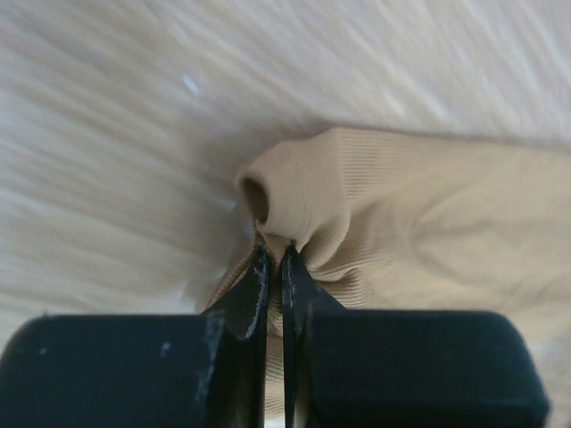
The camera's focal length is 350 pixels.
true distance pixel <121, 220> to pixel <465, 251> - 19 centimeters
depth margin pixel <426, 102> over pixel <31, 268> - 5 centimeters
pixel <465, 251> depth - 22 centimeters
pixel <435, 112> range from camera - 17 centimeters
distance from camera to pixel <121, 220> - 12 centimeters
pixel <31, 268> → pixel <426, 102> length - 18 centimeters
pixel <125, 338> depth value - 3 centimeters
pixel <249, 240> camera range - 15 centimeters
